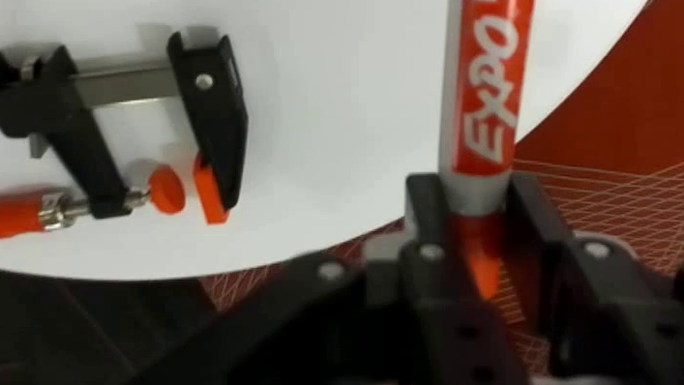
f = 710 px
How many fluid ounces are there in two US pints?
There are 32 US fluid ounces in two US pints.
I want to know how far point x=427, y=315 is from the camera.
Measured from the camera, point x=427, y=315 is 4.0 inches away.
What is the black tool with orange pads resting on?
The black clamp with orange pads is resting on the white surface.
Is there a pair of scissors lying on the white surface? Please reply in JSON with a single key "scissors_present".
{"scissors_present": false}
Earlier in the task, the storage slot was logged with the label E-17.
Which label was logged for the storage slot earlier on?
The storage slot was logged with the label E-17.
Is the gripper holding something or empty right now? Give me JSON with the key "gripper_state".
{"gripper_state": "holding something"}
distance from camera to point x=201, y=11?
The range from the camera to point x=201, y=11 is 13.0 inches.
